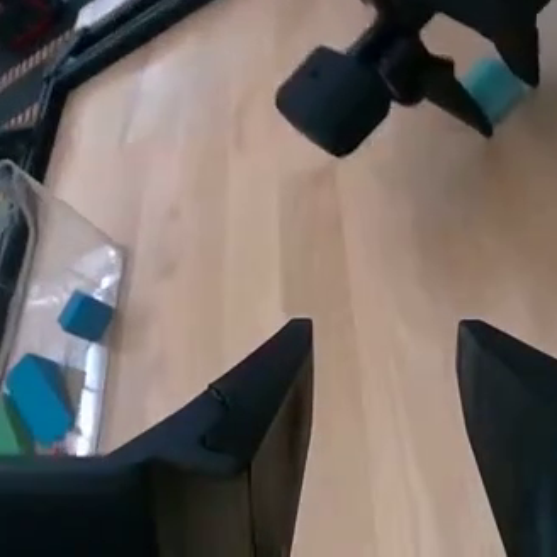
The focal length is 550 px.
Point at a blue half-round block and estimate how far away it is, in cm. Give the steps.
Position in the image: (493, 84)
Opposite edges: (472, 67), (512, 107)
Apparent size = √((512 - 472)² + (107 - 67)²) = 57 px
Physical size ≈ 3.3 cm
Distance = focal length · physical size / apparent size = 550 · 3.3 / 57 = 31.8 cm
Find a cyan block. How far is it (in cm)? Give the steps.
Position in the image: (85, 316)
Opposite edges: (65, 307), (106, 328)
Apparent size = √((106 - 65)² + (328 - 307)²) = 46 px
Physical size ≈ 3.3 cm
Distance = focal length · physical size / apparent size = 550 · 3.3 / 46 = 39.5 cm
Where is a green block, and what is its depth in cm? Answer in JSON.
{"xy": [5, 440], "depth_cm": 39.4}
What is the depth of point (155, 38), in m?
0.60
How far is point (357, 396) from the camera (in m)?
0.29
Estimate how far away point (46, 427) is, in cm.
39.0
